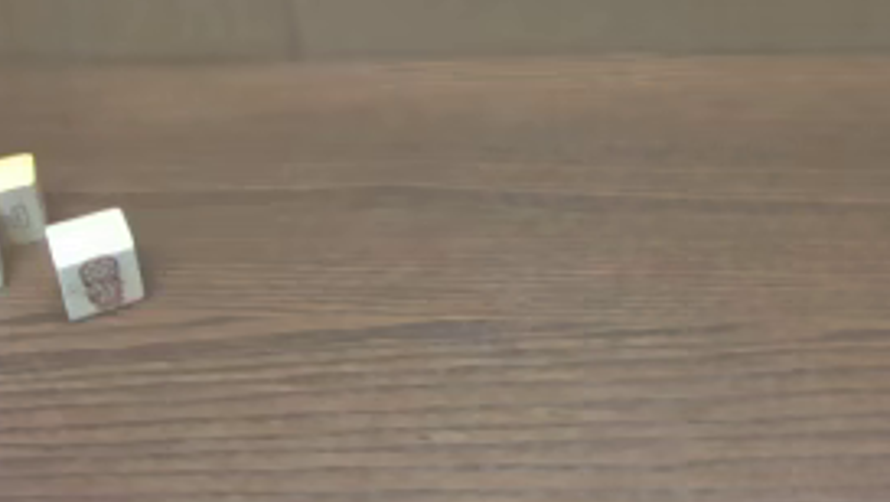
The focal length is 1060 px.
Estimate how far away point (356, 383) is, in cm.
38.3
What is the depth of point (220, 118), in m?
0.586
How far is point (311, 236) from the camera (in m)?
0.473
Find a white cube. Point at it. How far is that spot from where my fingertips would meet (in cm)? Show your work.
Where the fingertips would meet: pixel (467, 484), depth ≈ 9.5 cm
White cube: pixel (92, 242), depth ≈ 42.2 cm
Forward = object depth - fingertip depth = 42.2 - 9.5 = 32.7 cm
Right of the fingertips ≈ -15.0 cm
Down from the fingertips ≈ 2.4 cm
Total distance = √(forward² + right² + down²) = √(32.7² + (-15.0)² + 2.4²) = 36.1 cm
